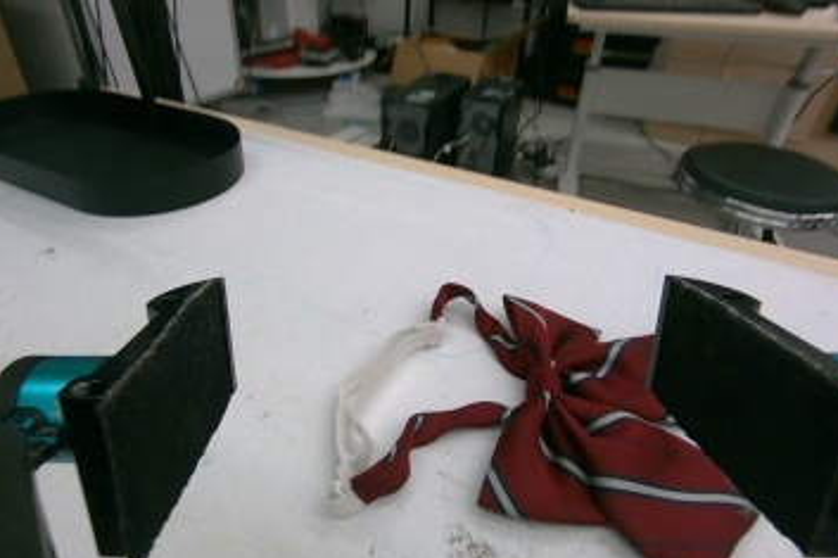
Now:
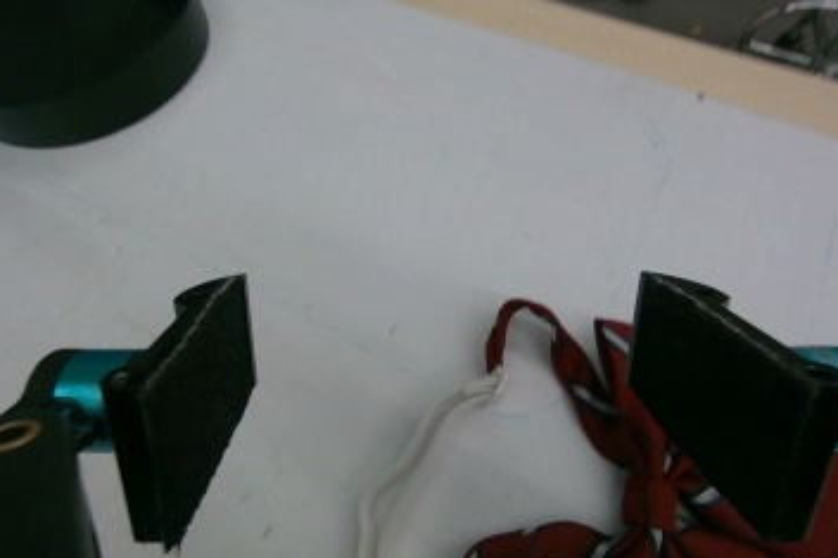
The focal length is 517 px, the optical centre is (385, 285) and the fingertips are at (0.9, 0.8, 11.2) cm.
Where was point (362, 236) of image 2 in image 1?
[345, 265]
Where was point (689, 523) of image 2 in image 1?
[568, 392]
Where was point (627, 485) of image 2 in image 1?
[527, 378]
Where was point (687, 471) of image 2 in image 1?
[566, 365]
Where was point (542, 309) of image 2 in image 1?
[465, 290]
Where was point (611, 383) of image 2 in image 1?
[514, 328]
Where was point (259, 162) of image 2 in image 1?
[274, 229]
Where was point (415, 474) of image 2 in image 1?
[376, 381]
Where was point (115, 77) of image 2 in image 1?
[182, 173]
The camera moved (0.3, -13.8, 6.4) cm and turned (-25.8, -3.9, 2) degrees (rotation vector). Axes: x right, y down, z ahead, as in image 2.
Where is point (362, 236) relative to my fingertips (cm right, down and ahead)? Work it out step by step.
In image 1: (345, 265)
Lens distortion: small
With the camera's turn undone = (345, 265) rotated by (25.8, 3.9, -2) degrees = (373, 11)
Shift in y = 11 - 236 = -225 px
Pixels from centre = 11 - 285 = -274 px
Depth = (focal length * move down - pixels from centre * move ahead) / shift = (517 * (-13.8) - (-274) * 6.4) / (-225) = (-7134.6 - (-1753.6)) / (-225) = -5381 / (-225) = 23.9 cm
Right of the camera = (x - centre x) * depth / focal length = (362 - 385) * 23.9 / 517 = -1.1 cm
Down from the camera = (y - centre y) * depth / focal length = (236 - 285) * 23.9 / 517 = -2.3 cm
From the fingertips = (right, down, depth) - fingertips = (-1.1, -2.3, 23.9) - (0.9, 0.8, 11.2) = (-2.0, -3.1, 12.7) cm
Between the fingers? no
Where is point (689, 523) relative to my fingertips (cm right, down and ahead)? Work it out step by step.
In image 1: (568, 392)
Lens distortion: small
With the camera's turn undone = (568, 392) rotated by (25.8, 3.9, -2) degrees = (611, 147)
Shift in y = 147 - 523 = -376 px
Pixels from centre = 147 - 285 = -138 px
Depth = (focal length * move down - pixels from centre * move ahead) / shift = (517 * (-13.8) - (-138) * 6.4) / (-376) = (-7134.6 - (-883.2)) / (-376) = -6251.4 / (-376) = 16.6 cm
Right of the camera: about 9.9 cm
Down from the camera: about 7.7 cm
From the fingertips = (right, down, depth) - fingertips = (9.9, 7.7, 16.6) - (0.9, 0.8, 11.2) = (9.0, 6.9, 5.4) cm
Between the fingers? no
